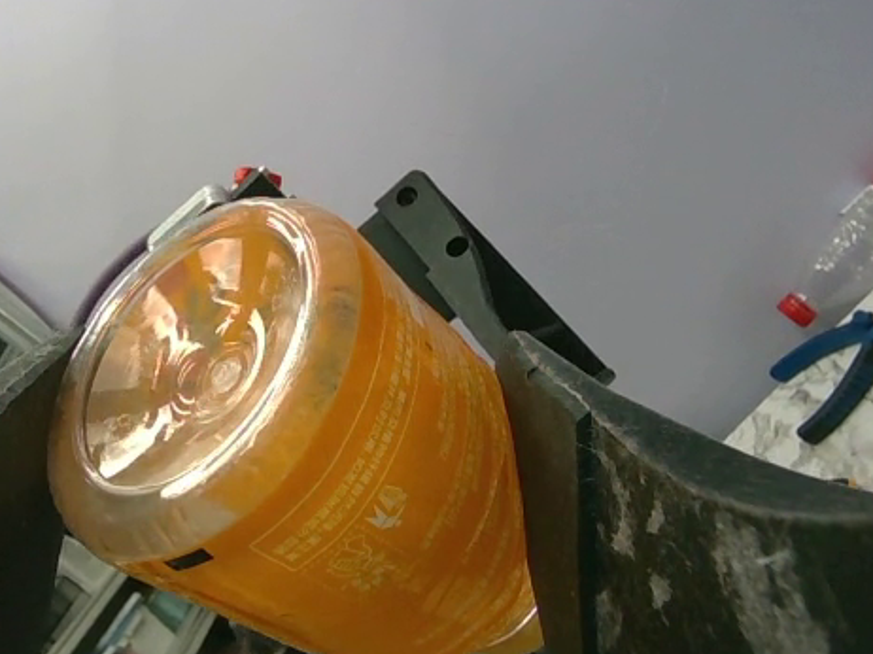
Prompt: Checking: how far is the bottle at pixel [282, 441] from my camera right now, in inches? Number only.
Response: 3.7

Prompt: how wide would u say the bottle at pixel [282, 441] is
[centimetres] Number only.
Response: 5.7

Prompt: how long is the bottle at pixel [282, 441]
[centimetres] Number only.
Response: 8.2

